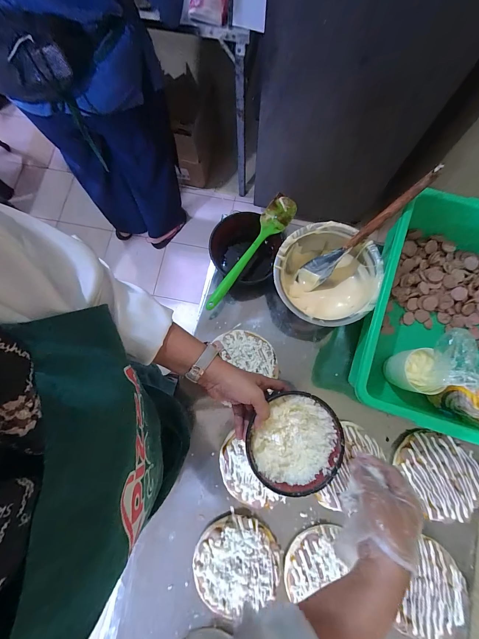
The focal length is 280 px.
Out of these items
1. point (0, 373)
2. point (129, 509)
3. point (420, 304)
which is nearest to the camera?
point (0, 373)

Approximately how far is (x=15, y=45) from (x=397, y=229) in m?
0.803

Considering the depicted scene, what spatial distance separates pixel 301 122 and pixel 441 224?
3.490 ft

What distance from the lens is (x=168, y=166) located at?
1085 millimetres

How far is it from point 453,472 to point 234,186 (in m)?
1.531

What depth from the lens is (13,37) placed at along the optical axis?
529 mm

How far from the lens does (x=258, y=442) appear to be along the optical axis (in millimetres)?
417

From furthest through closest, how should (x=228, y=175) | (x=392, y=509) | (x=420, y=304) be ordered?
1. (x=228, y=175)
2. (x=420, y=304)
3. (x=392, y=509)

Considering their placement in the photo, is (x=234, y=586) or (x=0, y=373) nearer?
(x=0, y=373)

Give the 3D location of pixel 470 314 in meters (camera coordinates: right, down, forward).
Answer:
(0.474, -0.009, 0.567)

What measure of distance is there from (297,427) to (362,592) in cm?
19.8

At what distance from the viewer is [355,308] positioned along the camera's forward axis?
0.510 meters

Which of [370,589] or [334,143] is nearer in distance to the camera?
[370,589]

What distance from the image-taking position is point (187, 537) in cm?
50.8

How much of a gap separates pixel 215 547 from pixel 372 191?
5.711 feet

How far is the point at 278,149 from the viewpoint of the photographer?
1475 millimetres

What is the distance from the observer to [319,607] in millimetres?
271

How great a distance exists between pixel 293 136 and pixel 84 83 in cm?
106.0

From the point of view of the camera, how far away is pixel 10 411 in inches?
5.20

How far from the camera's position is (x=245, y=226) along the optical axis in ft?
1.832

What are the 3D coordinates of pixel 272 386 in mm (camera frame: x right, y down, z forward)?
(53, 108, 442)

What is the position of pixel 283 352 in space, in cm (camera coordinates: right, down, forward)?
(9.2, 6.7, 57.1)

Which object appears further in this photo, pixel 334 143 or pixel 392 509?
pixel 334 143
